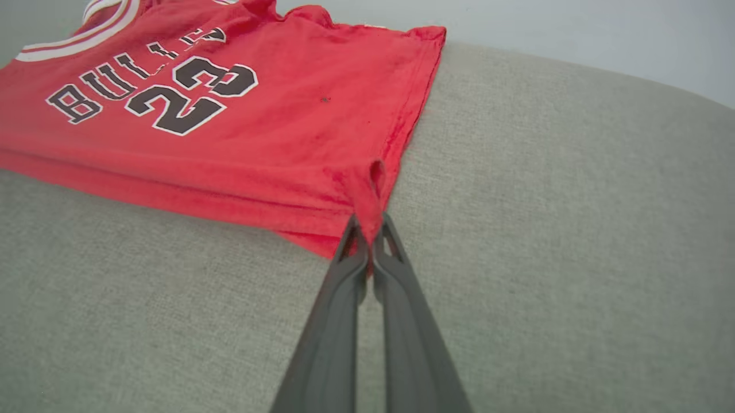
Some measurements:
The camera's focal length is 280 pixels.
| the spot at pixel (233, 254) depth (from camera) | 170 millimetres |
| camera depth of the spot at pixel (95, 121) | 215 millimetres |
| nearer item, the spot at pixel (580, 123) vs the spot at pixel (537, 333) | the spot at pixel (537, 333) |
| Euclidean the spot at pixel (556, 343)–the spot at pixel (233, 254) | 190 millimetres |
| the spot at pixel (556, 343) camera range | 150 millimetres |
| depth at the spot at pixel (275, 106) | 222 millimetres |
